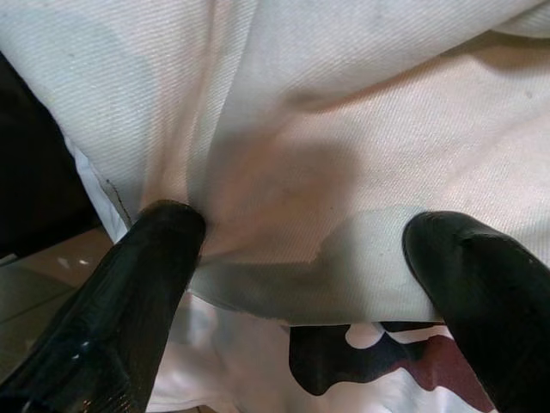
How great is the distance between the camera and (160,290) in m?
0.075

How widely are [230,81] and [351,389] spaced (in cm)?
11.9

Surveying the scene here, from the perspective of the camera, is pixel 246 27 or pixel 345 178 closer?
pixel 246 27

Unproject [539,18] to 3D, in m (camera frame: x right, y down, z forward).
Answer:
(0.051, -0.035, 0.066)

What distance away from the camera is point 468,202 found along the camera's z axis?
0.104 meters

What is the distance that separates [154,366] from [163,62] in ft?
0.209

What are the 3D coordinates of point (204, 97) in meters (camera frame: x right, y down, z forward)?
(-0.016, -0.025, 0.082)

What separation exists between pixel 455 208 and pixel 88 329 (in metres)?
0.100

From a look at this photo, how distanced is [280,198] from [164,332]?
0.045 meters

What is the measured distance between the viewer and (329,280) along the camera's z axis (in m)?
0.107

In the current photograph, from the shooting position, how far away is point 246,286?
11.1cm

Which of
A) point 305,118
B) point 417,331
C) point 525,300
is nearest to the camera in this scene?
point 525,300

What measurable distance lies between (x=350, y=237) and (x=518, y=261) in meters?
0.044

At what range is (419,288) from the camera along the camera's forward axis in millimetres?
103

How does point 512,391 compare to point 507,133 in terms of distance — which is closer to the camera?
point 512,391

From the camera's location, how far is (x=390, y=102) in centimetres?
8.9

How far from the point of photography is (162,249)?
3.07 inches

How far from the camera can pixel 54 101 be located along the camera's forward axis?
74mm

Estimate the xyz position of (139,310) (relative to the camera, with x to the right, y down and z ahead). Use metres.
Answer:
(-0.025, 0.020, 0.066)

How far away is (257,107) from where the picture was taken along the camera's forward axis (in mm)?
76

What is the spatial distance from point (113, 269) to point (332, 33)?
0.059 meters

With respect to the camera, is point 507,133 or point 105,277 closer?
point 105,277

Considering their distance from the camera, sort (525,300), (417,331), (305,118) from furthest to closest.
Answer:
(417,331) > (305,118) > (525,300)
